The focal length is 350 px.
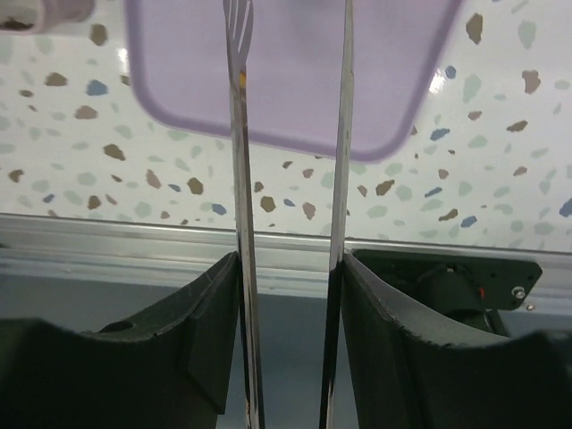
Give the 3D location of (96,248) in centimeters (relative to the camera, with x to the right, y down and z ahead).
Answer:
(-22.0, 3.2, 38.9)

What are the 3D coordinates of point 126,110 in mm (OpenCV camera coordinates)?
(-140, -92, 293)

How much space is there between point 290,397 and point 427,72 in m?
0.500

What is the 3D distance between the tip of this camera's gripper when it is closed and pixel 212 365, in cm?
6.2

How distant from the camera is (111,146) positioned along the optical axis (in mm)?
314

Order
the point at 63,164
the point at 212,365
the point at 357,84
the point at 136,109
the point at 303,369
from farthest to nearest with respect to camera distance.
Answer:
the point at 303,369 → the point at 63,164 → the point at 136,109 → the point at 357,84 → the point at 212,365

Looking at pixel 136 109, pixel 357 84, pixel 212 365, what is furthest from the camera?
pixel 136 109

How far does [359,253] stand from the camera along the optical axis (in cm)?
37.0

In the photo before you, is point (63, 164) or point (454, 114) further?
point (63, 164)

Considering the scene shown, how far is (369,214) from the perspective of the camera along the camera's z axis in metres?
0.346

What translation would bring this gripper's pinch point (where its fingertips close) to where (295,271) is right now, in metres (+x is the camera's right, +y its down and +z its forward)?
(0.004, 0.039, 0.245)

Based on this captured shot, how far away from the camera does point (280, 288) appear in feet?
1.347

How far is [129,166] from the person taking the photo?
326mm

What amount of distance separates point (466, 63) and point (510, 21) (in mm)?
35

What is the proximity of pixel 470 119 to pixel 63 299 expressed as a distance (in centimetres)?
50.1

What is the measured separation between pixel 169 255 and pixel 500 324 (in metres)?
0.367

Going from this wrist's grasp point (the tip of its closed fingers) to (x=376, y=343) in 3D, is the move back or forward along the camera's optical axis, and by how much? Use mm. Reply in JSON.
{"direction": "back", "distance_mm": 64}

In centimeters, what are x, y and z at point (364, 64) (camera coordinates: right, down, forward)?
(5.3, -11.5, 25.9)

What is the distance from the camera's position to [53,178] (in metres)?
0.338

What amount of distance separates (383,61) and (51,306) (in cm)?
48.5

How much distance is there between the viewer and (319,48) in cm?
25.4

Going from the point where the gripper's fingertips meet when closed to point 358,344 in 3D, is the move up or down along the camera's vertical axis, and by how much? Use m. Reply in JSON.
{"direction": "down", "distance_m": 0.020}

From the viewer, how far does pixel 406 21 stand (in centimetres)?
24.1

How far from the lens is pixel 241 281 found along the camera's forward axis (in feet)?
0.457

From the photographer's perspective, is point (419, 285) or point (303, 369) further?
point (303, 369)

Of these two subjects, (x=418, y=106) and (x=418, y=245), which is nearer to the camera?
(x=418, y=106)

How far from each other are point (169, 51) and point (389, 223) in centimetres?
24.6
